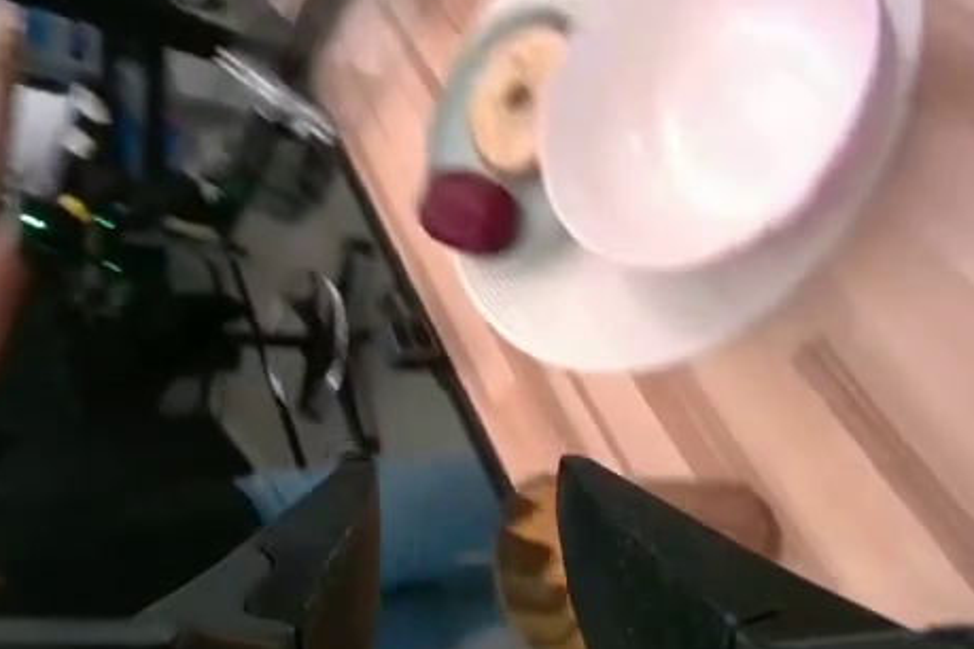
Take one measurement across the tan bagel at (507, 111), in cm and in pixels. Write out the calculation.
True size ~ 11.4 cm
Edge pixels: (493, 170), (528, 26)
Size in pixels = sqrt((528 - 493)**2 + (170 - 26)**2) = 148 px
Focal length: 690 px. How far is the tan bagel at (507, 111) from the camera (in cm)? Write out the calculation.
Depth = focal length * true size / size in pixels = 690 * 11.4 / 148 = 53.1 cm
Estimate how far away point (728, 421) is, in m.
0.418
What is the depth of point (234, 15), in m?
0.814
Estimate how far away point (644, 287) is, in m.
0.469
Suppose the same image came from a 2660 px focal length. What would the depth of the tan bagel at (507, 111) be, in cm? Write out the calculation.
Depth = focal length * true size / size in pixels = 2660 * 11.4 / 148 = 204.9 cm
